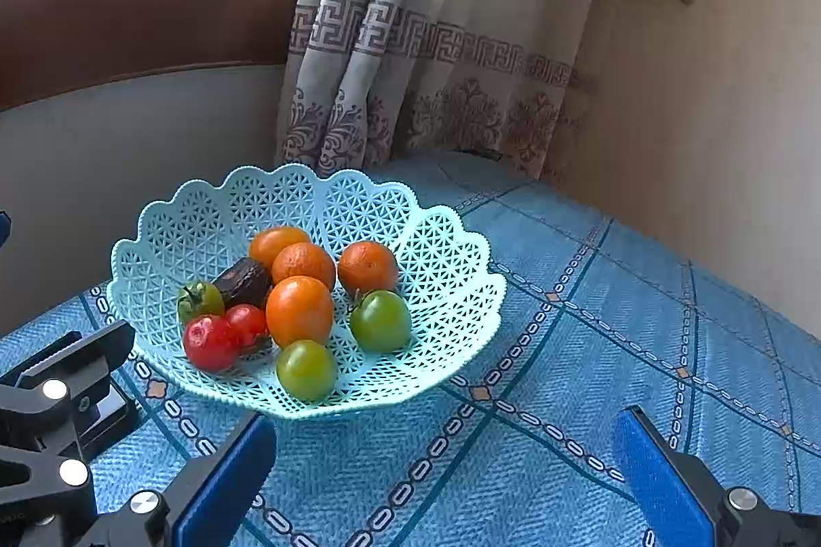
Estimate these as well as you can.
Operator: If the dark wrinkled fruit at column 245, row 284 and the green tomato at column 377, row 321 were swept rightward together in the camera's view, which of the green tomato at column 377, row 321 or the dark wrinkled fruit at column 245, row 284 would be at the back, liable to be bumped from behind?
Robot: The dark wrinkled fruit.
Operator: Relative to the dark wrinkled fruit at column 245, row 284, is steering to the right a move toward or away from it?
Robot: Away from.
